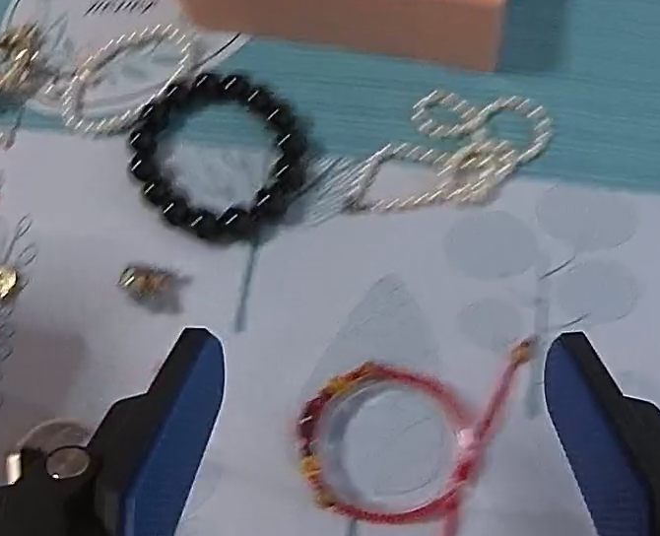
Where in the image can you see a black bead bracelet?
(216, 155)

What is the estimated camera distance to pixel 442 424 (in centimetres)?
22.5

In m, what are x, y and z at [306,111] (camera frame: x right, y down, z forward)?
(-0.012, -0.075, 0.285)

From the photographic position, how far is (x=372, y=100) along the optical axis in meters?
0.282

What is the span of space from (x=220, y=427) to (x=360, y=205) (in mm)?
111

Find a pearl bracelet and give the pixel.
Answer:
(127, 75)

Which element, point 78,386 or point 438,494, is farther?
point 78,386

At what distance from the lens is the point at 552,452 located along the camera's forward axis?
0.214 metres

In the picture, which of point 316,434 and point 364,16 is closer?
point 316,434

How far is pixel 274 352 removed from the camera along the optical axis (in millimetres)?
245

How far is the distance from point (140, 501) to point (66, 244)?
9.04 inches

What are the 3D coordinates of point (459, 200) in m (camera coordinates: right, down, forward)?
(0.056, -0.029, 0.257)

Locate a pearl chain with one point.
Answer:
[463,150]

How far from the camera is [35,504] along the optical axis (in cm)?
7.0

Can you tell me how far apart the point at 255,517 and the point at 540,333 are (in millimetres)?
134

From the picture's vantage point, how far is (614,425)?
82 millimetres

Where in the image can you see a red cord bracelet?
(394, 435)

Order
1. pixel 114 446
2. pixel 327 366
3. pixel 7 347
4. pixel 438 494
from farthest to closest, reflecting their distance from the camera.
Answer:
pixel 7 347 → pixel 327 366 → pixel 438 494 → pixel 114 446

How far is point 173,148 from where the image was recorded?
288 mm

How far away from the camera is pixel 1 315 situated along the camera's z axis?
0.882ft

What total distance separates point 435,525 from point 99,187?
0.716 feet
